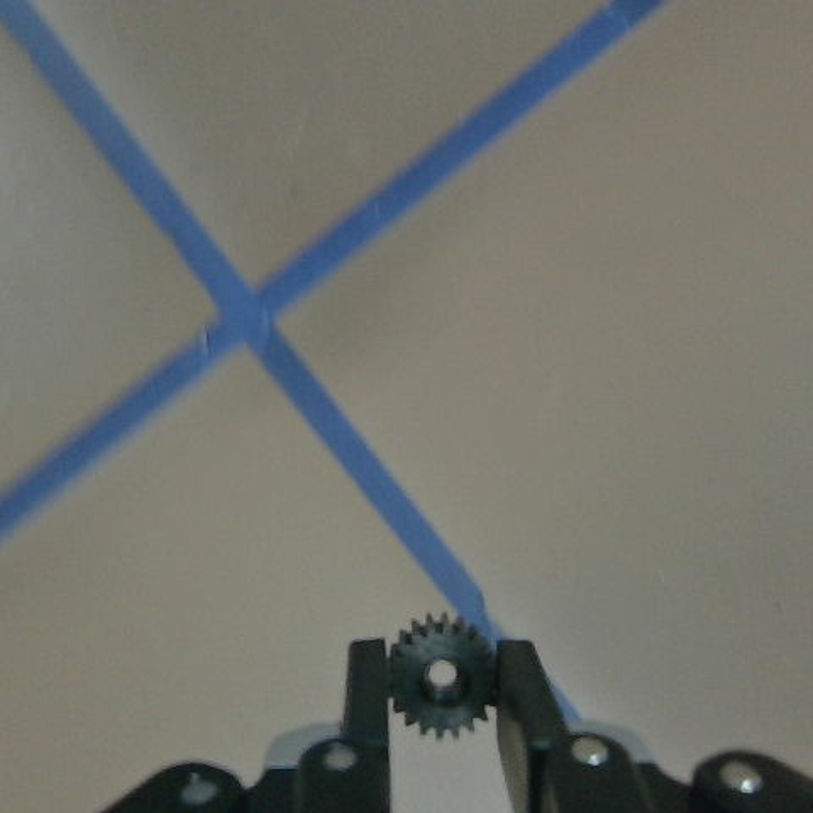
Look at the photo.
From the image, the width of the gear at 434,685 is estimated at two centimetres.
